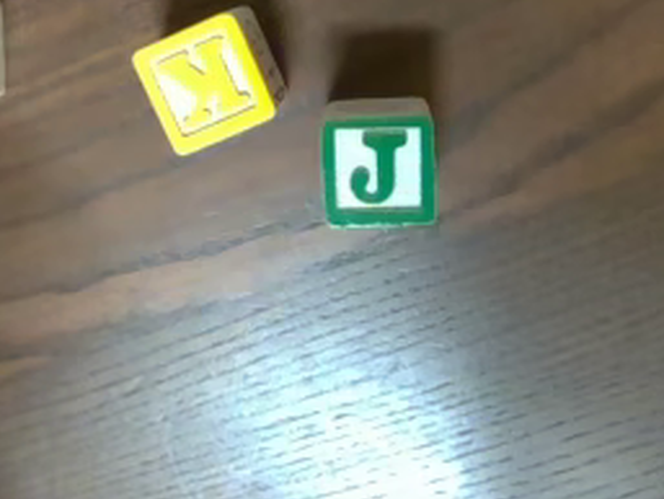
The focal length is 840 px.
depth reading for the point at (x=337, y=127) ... 0.22 metres
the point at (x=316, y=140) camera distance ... 0.25 metres
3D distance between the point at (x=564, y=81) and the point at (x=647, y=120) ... 0.03 metres
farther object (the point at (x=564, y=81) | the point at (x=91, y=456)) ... the point at (x=91, y=456)
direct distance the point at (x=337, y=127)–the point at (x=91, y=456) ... 0.15 metres
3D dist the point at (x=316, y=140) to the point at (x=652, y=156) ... 0.10 metres
